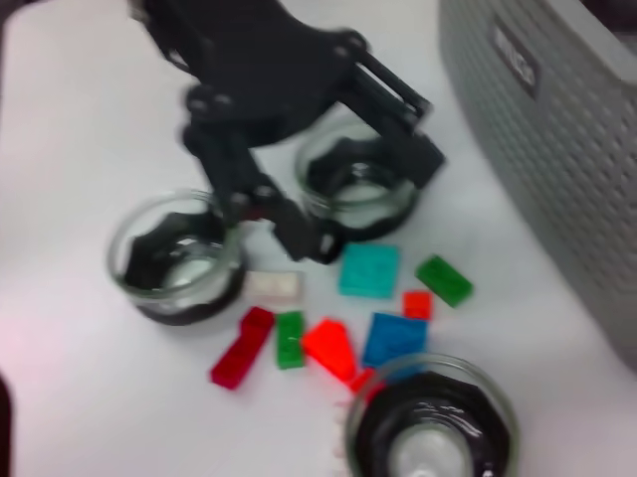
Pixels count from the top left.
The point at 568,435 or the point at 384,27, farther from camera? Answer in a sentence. The point at 384,27 is more distant.
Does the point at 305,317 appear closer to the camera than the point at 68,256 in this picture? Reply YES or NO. YES
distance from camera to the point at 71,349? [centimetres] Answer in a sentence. The point at 71,349 sits about 36.8 centimeters away.
